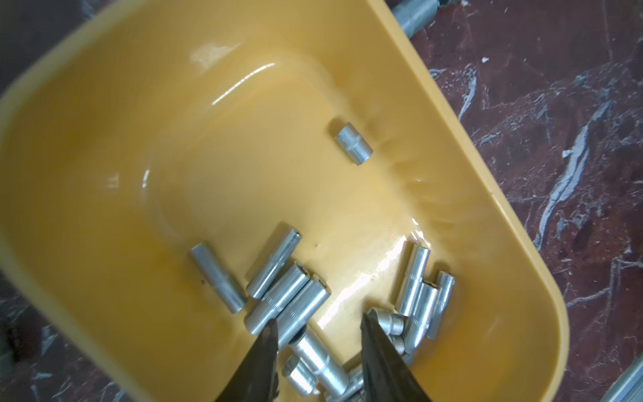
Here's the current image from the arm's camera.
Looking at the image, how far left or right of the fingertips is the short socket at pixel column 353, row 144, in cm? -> right: 2 cm
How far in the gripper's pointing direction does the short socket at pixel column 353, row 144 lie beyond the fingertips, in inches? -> 3 in
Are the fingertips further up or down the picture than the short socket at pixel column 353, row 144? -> down
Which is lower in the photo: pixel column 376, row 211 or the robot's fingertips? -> the robot's fingertips
